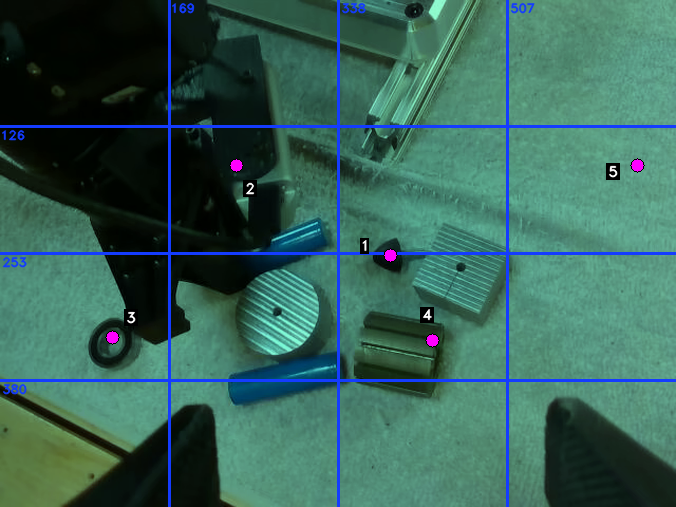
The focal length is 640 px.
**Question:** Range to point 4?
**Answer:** 0.328 metres

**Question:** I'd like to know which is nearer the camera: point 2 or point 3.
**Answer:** point 2

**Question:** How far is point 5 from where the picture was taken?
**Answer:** 0.366 metres

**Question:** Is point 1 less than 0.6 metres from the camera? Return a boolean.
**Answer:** true

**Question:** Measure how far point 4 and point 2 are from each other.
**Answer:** 0.137 metres

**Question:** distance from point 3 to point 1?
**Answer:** 0.180 metres

